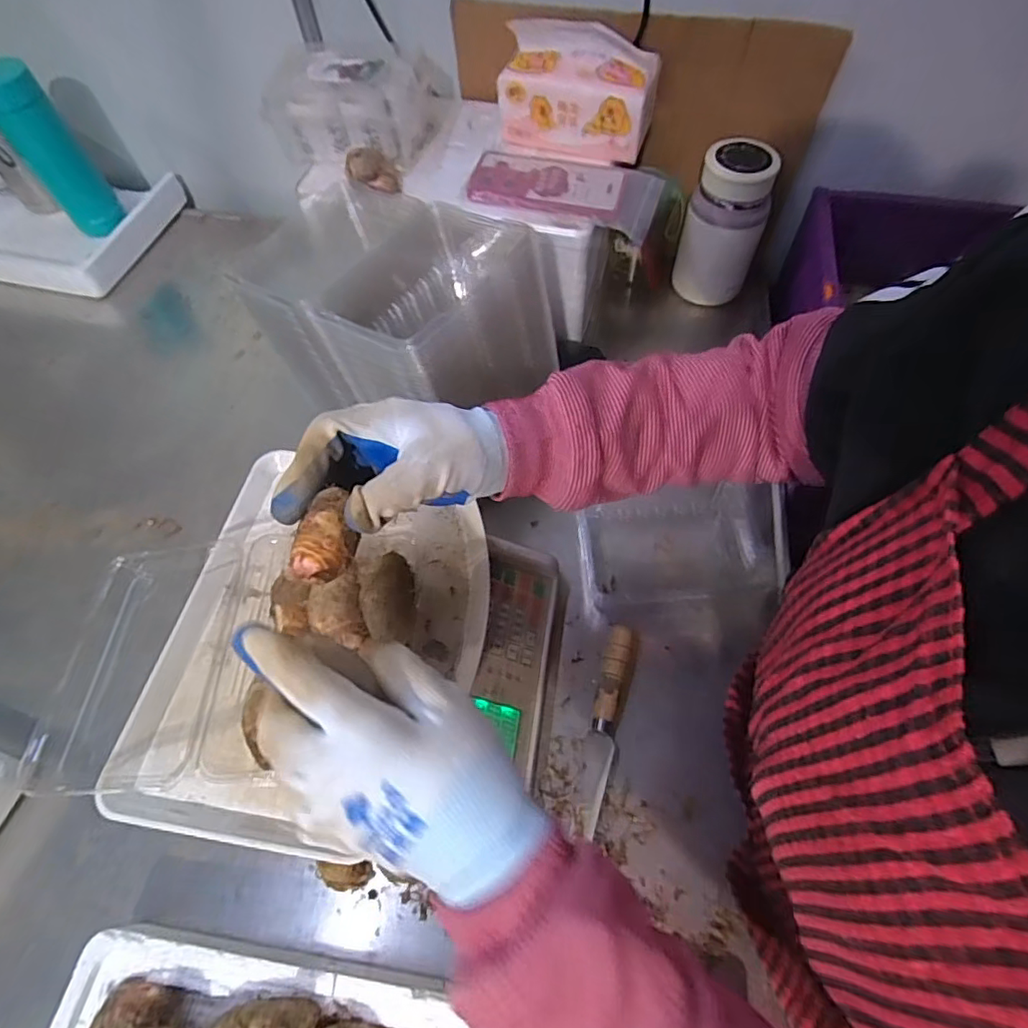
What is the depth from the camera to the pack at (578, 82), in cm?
60.9
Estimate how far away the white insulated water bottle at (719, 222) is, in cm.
71.2
